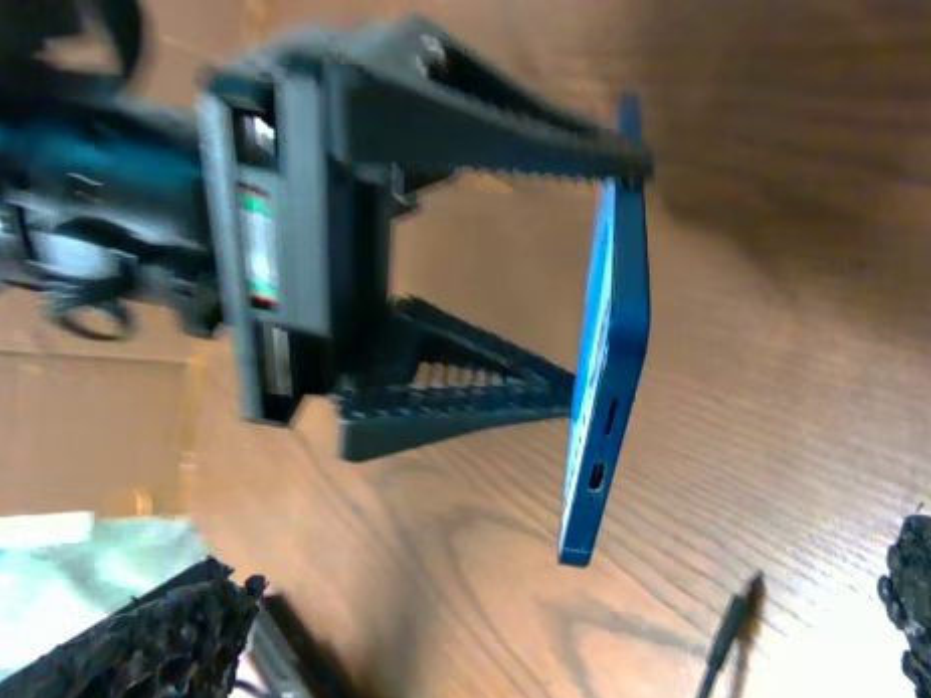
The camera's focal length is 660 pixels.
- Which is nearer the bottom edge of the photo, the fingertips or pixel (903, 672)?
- pixel (903, 672)
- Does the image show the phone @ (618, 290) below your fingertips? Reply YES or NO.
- NO
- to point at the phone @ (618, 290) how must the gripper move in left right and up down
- 1.5 cm right, 3.2 cm up
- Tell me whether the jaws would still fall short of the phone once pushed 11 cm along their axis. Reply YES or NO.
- NO
